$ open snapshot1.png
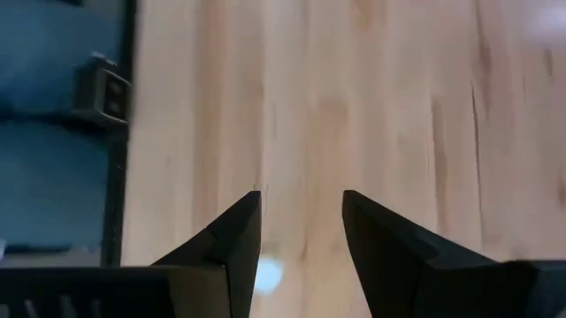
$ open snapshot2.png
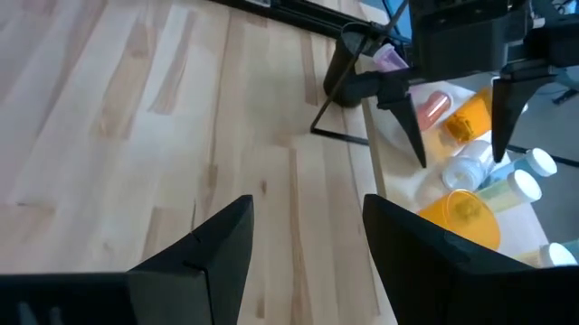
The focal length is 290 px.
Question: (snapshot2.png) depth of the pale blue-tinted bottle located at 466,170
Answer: ~271 mm

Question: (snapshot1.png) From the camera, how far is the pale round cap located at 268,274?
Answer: ~284 mm

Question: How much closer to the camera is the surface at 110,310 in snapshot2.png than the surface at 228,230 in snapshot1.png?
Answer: 37 mm

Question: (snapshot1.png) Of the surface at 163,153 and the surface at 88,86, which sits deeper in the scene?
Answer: the surface at 163,153

